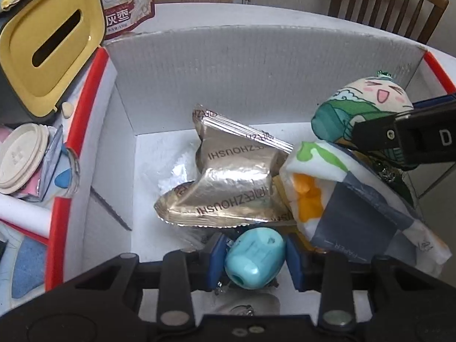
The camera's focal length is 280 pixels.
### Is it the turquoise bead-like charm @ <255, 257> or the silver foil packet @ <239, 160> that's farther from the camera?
the silver foil packet

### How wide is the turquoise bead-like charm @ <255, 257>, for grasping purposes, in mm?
27 millimeters

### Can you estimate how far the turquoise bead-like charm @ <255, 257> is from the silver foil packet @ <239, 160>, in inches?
2.6 inches

